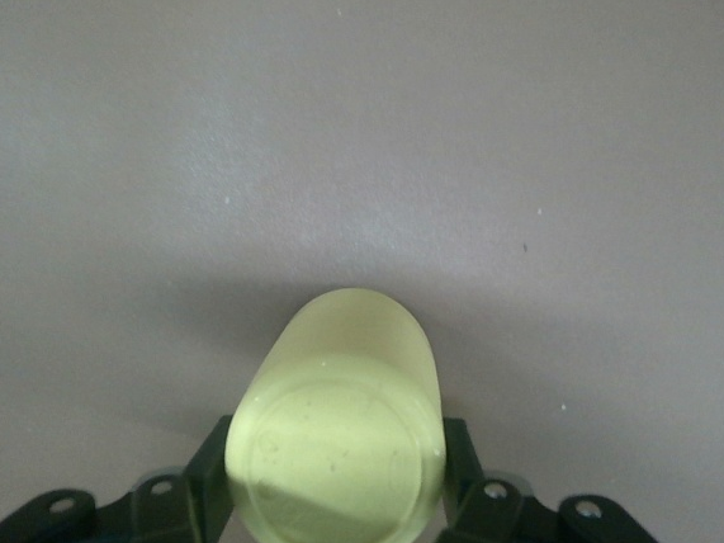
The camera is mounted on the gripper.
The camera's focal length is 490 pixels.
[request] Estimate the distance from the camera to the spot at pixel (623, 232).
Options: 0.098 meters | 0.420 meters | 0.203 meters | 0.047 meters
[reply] 0.203 meters
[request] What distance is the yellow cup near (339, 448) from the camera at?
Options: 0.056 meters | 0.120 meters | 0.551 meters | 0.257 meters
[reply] 0.120 meters
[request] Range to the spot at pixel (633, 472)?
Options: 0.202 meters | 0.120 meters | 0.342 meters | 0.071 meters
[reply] 0.202 meters
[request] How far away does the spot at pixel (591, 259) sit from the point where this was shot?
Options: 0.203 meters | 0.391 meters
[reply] 0.203 meters
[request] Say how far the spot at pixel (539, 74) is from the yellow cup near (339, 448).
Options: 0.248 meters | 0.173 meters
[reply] 0.173 meters
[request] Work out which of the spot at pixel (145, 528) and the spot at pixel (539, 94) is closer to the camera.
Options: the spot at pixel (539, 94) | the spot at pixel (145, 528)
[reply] the spot at pixel (145, 528)
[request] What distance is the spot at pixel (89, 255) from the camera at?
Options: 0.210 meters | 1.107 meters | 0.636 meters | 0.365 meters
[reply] 0.210 meters
